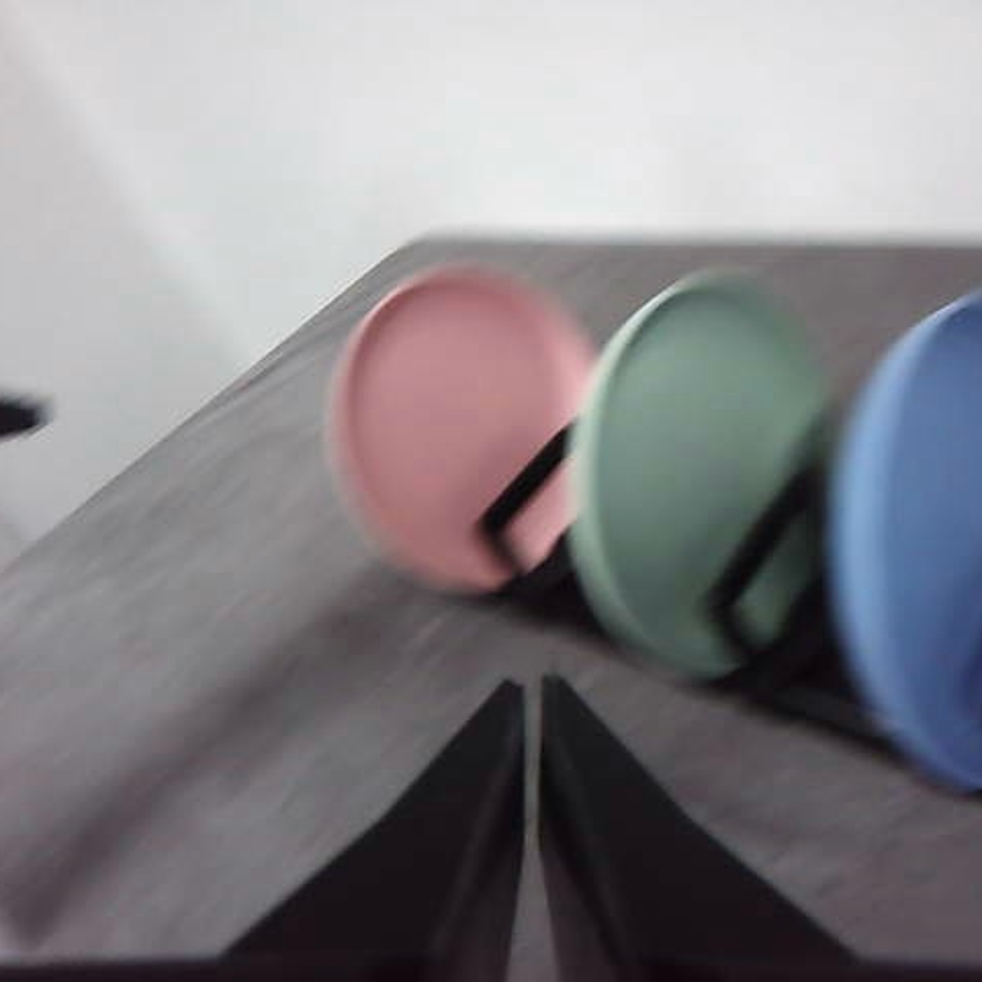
Would the gripper still be short of the green plate at <704, 404> after advancing 600 mm in the direction it points? -> no
Euclidean distance, fingertips → the blue plate at <964, 492>, in mm? -> around 336 mm
Relative to my gripper, is the green plate at <704, 404> on the left or the right? -> right
